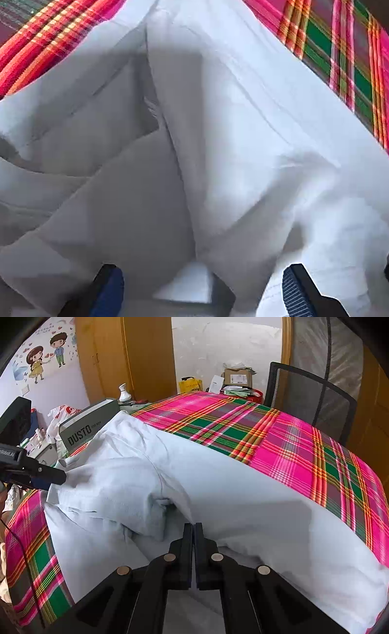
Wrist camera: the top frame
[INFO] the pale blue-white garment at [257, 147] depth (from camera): 162 mm
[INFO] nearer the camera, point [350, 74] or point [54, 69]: Point [54, 69]
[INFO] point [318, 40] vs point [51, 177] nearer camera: Point [51, 177]
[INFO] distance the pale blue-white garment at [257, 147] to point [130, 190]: 74 mm
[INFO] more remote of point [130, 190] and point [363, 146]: Point [363, 146]
